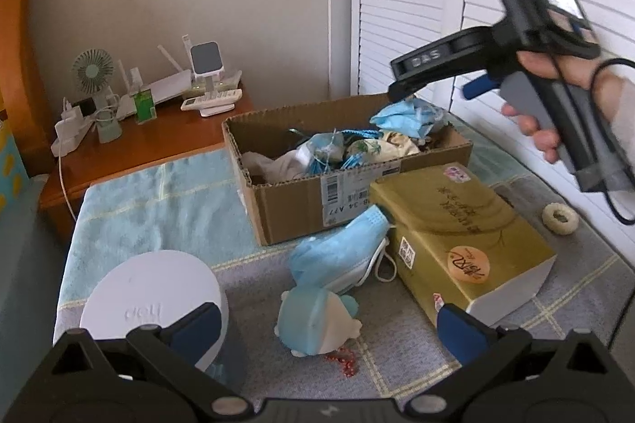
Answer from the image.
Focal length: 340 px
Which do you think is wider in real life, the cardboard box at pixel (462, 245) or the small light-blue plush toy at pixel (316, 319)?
cardboard box
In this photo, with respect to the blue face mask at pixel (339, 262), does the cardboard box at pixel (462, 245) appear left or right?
right
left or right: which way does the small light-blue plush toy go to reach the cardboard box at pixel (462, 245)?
right
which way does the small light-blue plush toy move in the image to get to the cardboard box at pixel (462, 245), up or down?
up
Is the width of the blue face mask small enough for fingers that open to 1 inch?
no
